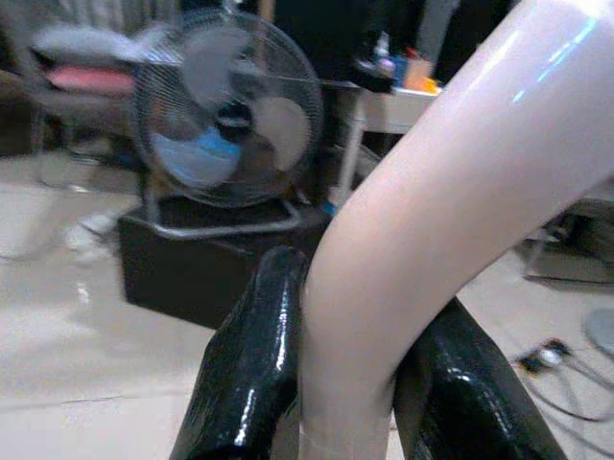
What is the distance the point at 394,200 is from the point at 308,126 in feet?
2.98

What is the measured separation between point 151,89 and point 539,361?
4.230 ft

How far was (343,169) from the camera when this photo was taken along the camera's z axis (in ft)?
3.99

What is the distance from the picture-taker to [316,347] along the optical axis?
0.225 feet

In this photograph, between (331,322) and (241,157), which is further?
(241,157)

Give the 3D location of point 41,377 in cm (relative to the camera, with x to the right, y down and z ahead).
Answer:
(-61.3, 34.9, 89.0)

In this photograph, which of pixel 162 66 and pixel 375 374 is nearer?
pixel 375 374

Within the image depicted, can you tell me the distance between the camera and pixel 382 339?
0.207ft

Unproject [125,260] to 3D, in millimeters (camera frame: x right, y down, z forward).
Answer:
(-488, 92, 1034)

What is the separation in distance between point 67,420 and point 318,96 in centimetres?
90.8

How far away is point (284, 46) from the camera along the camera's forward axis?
877mm

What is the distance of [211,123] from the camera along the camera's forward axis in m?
0.88

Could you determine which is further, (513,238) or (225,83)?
(225,83)

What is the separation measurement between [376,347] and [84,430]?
98.7 centimetres

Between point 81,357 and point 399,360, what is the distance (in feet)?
3.56

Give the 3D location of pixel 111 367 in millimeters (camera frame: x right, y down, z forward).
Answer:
(-476, 344, 937)

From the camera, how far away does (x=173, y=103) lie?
2.805 ft

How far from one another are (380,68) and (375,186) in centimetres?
112.8

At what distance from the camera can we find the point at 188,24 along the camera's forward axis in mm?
805

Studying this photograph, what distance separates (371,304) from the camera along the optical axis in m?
0.06

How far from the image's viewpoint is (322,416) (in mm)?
75
